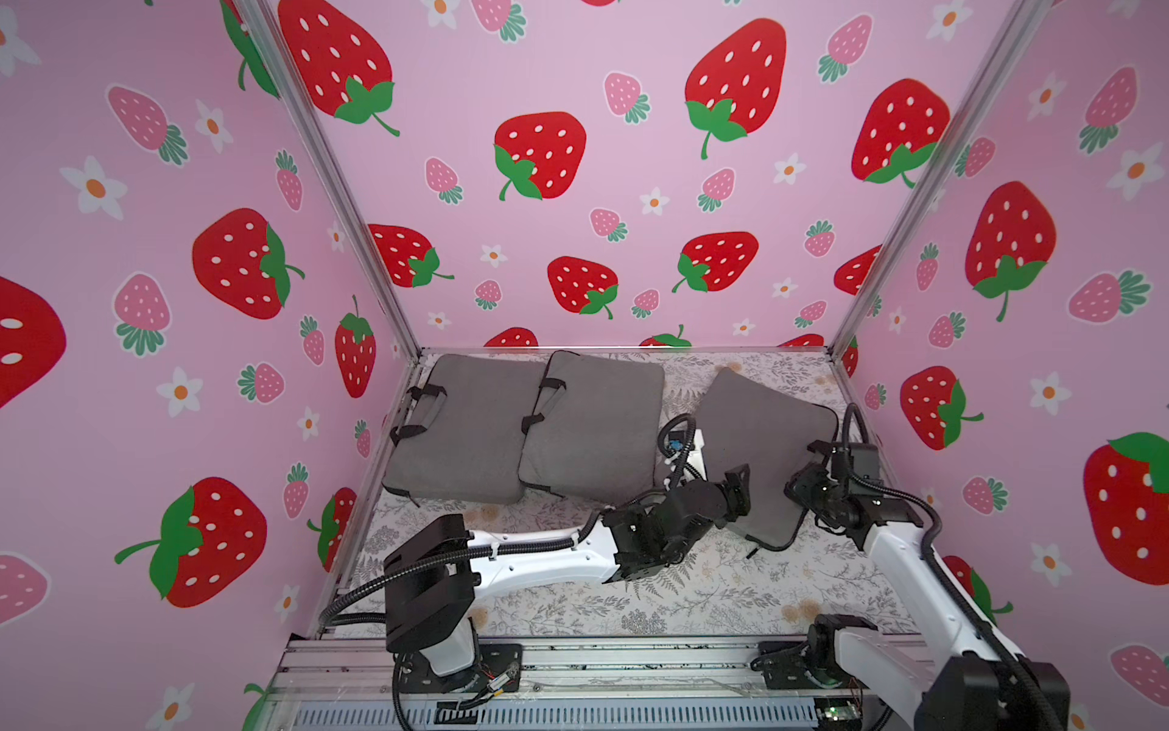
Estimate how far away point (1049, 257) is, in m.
0.674
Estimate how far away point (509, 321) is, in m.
1.207
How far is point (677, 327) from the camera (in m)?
1.223
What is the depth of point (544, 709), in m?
0.720
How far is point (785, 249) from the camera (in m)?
1.046
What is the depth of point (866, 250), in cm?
105.1
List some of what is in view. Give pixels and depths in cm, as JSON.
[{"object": "white ribbed vent strip", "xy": [797, 714], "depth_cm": 71.7}, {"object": "aluminium base rail frame", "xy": [305, 670], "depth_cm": 76.5}]
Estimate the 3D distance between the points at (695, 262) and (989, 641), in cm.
86.3
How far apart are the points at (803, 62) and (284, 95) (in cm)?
89.4
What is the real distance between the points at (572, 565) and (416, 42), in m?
0.864
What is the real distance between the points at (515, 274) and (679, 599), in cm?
80.9
